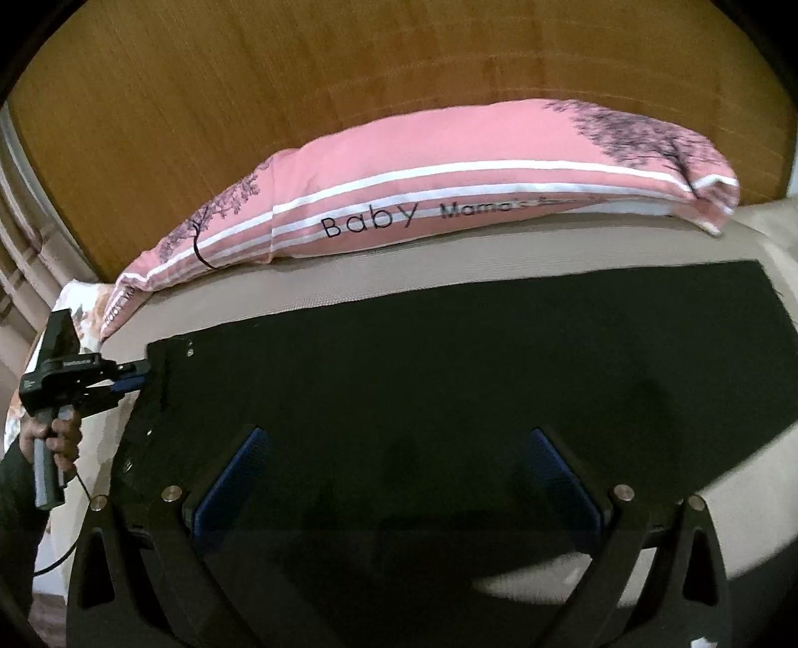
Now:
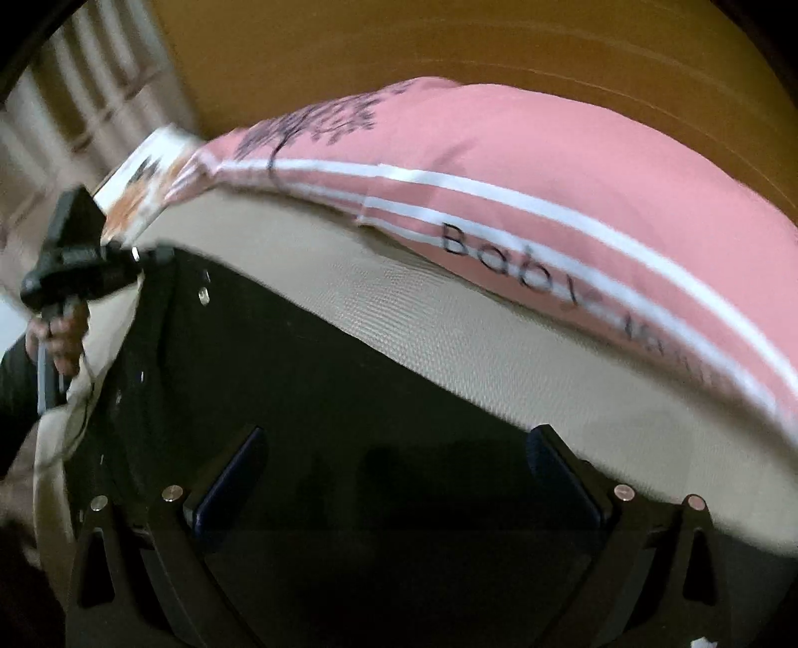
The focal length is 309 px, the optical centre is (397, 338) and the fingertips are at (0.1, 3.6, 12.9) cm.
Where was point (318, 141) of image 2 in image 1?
[227, 216]
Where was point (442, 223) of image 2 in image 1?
[320, 220]
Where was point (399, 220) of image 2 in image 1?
[296, 234]
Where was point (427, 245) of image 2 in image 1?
[318, 240]
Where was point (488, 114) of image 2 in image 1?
[322, 153]
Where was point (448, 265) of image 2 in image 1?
[334, 249]
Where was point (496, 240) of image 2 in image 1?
[352, 211]
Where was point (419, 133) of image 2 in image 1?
[289, 180]
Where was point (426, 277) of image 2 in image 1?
[325, 263]
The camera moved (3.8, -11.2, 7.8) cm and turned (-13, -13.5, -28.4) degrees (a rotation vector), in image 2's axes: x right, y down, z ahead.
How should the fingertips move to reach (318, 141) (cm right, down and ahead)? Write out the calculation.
In image 1: (227, 216)
Lens distortion: too large to triangulate
Estimated depth ≈ 19.6 cm
Right of the camera ≈ -6.1 cm
Down from the camera ≈ -15.1 cm
Offset = (right, down, depth) − fingertips = (-6.1, -15.1, 19.6) − (0.1, 3.6, 12.9) = (-6.2, -18.7, 6.7) cm
Between the fingers? no
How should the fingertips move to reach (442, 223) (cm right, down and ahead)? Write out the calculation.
In image 1: (320, 220)
Lens distortion: too large to triangulate
Estimated depth ≈ 16.4 cm
Right of the camera ≈ 2.5 cm
Down from the camera ≈ -6.5 cm
Offset = (right, down, depth) − fingertips = (2.5, -6.5, 16.4) − (0.1, 3.6, 12.9) = (2.4, -10.1, 3.5) cm
Between the fingers? no
